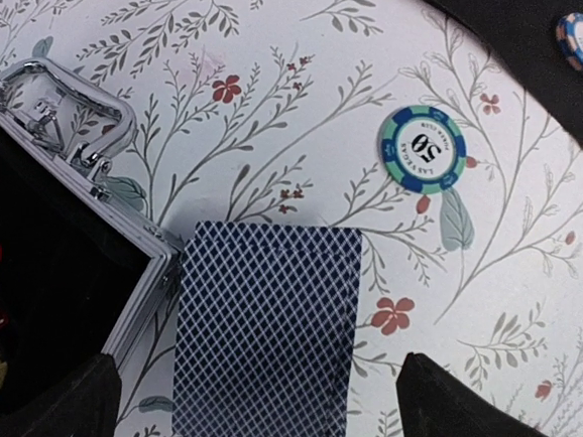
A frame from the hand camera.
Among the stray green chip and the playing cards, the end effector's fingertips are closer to the playing cards.
